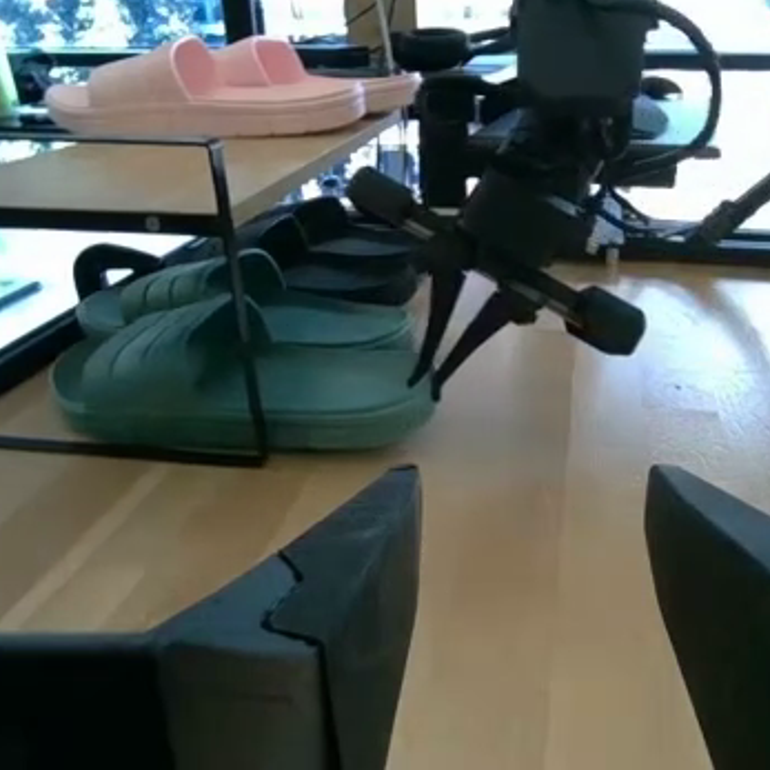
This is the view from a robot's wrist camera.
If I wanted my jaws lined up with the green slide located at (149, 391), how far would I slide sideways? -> left 19 cm
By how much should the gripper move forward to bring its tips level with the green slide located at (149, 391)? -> 29 cm
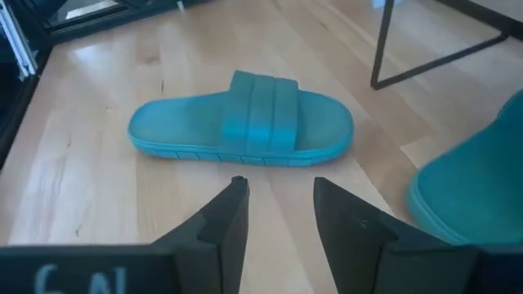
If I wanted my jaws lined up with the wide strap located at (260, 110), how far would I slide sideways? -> left 1 cm
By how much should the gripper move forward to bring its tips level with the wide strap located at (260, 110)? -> 16 cm
